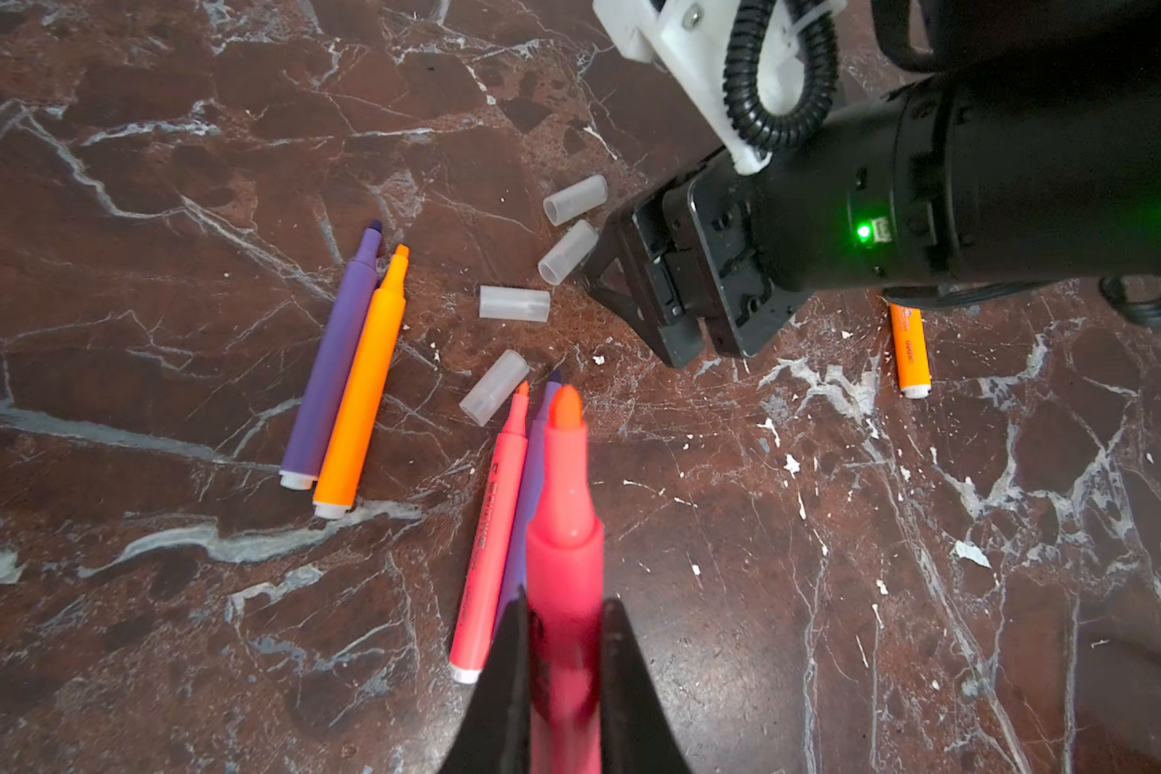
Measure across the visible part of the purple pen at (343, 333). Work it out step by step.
Actual size ≈ 12.2 cm
Edge pixels: (293, 488), (380, 222)
Apparent size = √((380 − 293)² + (488 − 222)²) = 280 px
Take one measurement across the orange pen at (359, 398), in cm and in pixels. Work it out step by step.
Actual size ≈ 12.3 cm
Edge pixels: (328, 518), (401, 245)
Apparent size = √((401 − 328)² + (518 − 245)²) = 283 px
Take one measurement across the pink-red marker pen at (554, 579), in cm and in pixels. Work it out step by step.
Actual size ≈ 1.3 cm
Edge pixels: (527, 579), (602, 579)
Apparent size = 602 − 527 = 75 px
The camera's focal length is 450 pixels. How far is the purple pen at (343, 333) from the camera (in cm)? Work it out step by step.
Distance from the camera = focal length × actual size / apparent size = 450 × 12.2 / 280 = 19.6 cm
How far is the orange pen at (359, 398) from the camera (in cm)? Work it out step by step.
Distance from the camera = focal length × actual size / apparent size = 450 × 12.3 / 283 = 19.6 cm
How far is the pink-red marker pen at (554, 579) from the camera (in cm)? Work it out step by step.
Distance from the camera = focal length × actual size / apparent size = 450 × 1.3 / 75 = 7.8 cm
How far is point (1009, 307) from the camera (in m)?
0.340
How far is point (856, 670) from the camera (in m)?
0.243
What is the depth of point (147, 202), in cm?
21.1
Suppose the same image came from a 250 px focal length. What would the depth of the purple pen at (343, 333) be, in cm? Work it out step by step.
Distance from the camera = focal length × actual size / apparent size = 250 × 12.2 / 280 = 10.9 cm
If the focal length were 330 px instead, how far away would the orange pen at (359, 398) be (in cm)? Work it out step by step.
Distance from the camera = focal length × actual size / apparent size = 330 × 12.3 / 283 = 14.3 cm
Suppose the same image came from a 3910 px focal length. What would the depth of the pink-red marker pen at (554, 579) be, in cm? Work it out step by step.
Distance from the camera = focal length × actual size / apparent size = 3910 × 1.3 / 75 = 67.8 cm
